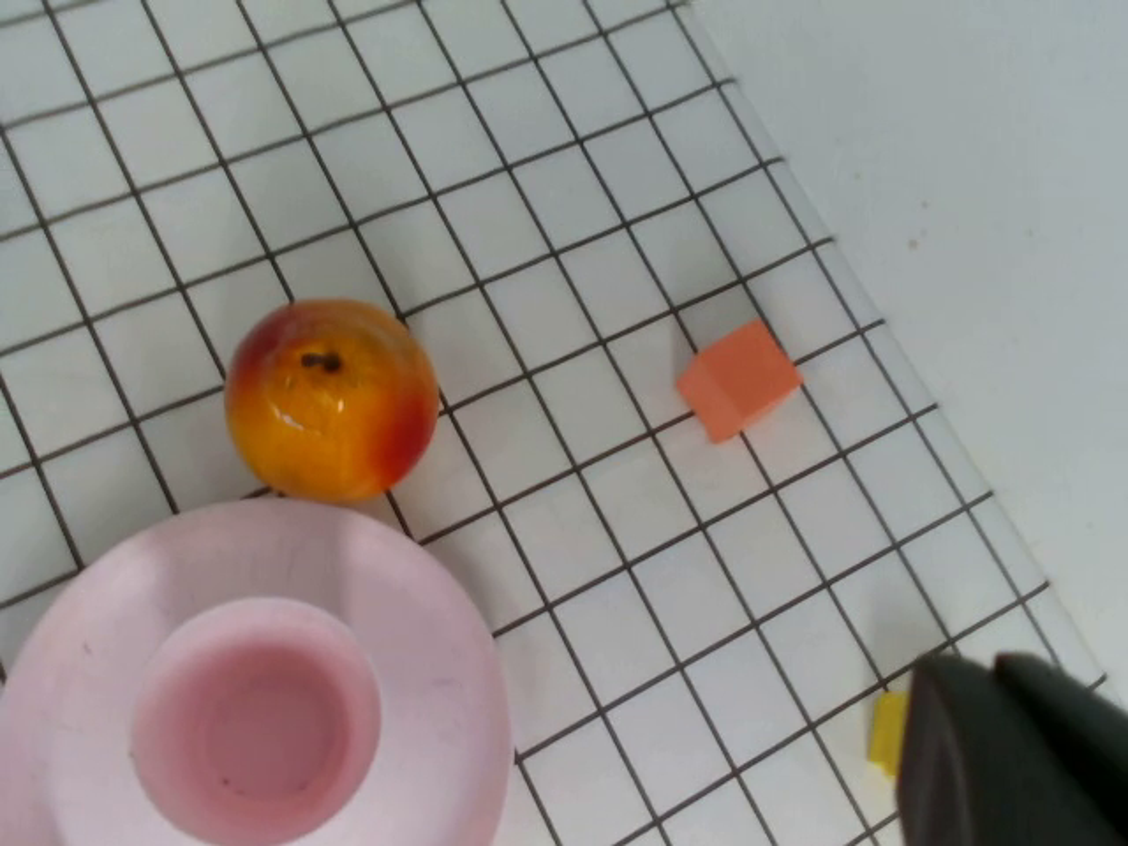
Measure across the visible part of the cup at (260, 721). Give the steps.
True size ≈ 8.5 cm
Endpoints: (133, 721), (379, 721)
Size in the image = 379 - 133 = 246 px
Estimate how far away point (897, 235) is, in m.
0.489
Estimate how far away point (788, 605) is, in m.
0.500
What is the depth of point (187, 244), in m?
0.494
